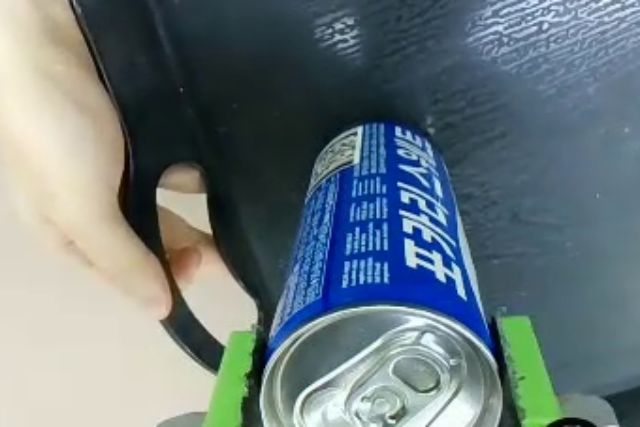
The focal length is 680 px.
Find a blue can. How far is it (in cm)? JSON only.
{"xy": [381, 382], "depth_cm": 13.0}
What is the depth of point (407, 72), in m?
0.261
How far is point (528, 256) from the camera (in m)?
0.291
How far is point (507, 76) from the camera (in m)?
0.258
